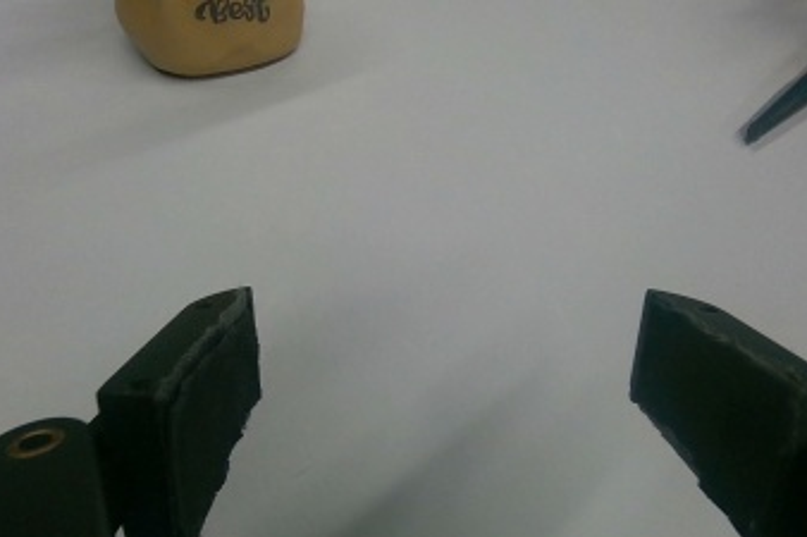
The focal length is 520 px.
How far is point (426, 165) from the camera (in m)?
0.228
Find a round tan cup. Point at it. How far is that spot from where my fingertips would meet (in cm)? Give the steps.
Where the fingertips would meet: pixel (448, 316), depth ≈ 11.2 cm
Round tan cup: pixel (213, 36), depth ≈ 22.6 cm
Forward = object depth - fingertip depth = 22.6 - 11.2 = 11.4 cm
Right of the fingertips ≈ -9.2 cm
Down from the fingertips ≈ -11.6 cm
Total distance = √(forward² + right² + down²) = √(11.4² + (-9.2)² + (-11.6)²) = 18.7 cm
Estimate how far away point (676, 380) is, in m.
0.087
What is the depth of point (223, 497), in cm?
13.8
